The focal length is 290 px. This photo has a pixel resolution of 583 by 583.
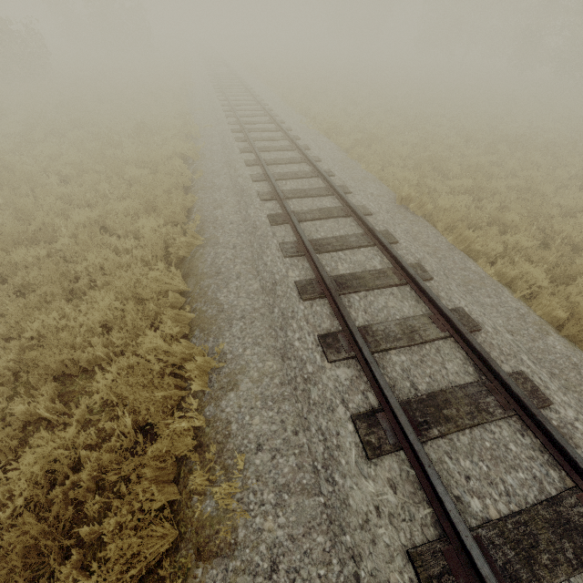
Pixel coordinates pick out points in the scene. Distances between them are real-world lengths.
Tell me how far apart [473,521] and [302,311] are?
3.06 m

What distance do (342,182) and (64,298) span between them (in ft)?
23.7

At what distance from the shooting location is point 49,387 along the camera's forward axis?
3889mm

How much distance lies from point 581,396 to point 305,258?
4514 millimetres

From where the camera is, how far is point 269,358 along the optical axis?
4.16 meters

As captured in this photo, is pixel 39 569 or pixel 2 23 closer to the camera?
pixel 39 569

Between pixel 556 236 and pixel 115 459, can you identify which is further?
pixel 556 236

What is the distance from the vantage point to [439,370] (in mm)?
3936

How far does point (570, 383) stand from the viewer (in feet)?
13.3

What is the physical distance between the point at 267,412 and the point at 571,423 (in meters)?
3.63

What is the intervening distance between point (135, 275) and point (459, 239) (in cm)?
696

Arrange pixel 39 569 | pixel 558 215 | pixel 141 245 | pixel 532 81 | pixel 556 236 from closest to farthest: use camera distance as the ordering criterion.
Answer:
pixel 39 569 < pixel 141 245 < pixel 556 236 < pixel 558 215 < pixel 532 81

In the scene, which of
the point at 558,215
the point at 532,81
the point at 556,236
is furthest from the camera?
the point at 532,81

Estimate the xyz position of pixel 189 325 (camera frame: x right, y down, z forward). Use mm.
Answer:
(-1708, 574, 4902)

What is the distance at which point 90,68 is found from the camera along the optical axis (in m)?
23.3

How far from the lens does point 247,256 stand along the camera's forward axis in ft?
19.4

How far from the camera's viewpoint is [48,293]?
5250 mm

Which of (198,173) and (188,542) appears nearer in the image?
(188,542)

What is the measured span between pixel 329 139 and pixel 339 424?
1205 cm

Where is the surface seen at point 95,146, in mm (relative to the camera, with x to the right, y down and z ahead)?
(-7166, -5304, 10641)

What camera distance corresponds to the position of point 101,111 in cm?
1460
